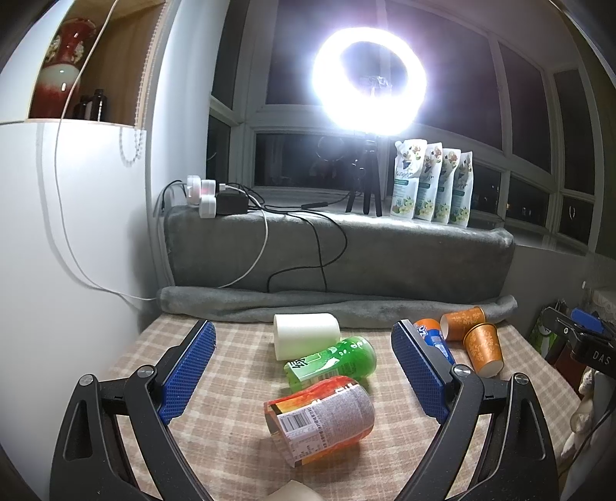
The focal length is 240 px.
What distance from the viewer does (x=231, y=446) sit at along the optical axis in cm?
19.6

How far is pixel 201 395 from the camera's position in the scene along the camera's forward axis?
10.27 inches

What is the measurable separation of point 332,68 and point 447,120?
103.2cm

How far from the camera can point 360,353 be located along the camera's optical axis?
0.293m

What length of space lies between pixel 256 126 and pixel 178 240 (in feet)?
2.814

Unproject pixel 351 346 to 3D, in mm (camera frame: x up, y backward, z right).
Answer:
(-123, -302, 65)

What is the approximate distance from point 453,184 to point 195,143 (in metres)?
0.793

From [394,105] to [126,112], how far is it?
583mm

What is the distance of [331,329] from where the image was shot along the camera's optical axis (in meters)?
0.344

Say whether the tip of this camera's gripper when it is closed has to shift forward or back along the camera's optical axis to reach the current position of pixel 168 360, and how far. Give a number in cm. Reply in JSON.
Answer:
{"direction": "back", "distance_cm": 5.4}

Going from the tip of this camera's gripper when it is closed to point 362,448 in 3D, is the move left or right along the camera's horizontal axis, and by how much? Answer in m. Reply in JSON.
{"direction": "right", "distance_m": 0.068}

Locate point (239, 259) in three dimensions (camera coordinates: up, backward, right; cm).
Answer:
(-0.6, -46.0, -12.7)

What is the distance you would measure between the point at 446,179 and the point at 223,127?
945 mm

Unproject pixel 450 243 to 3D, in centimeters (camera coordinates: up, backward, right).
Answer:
(2.7, -43.4, 31.2)

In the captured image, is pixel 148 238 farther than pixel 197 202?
Yes

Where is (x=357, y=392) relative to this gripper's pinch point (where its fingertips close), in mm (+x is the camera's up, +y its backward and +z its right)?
(-102, -75, 54)

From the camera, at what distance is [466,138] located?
3.305 ft

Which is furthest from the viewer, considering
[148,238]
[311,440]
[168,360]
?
[148,238]

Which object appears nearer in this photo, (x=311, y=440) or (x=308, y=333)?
(x=311, y=440)

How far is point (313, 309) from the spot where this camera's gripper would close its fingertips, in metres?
0.314

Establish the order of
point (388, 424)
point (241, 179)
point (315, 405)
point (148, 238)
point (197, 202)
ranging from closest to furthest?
1. point (315, 405)
2. point (388, 424)
3. point (197, 202)
4. point (148, 238)
5. point (241, 179)

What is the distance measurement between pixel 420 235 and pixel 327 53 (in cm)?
45.1

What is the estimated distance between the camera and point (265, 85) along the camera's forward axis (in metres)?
0.968

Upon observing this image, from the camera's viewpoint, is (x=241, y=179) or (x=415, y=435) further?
(x=241, y=179)

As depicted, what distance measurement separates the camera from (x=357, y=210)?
57.9 centimetres

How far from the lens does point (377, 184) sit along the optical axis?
1.650 feet

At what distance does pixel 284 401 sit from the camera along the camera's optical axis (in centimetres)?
19.8
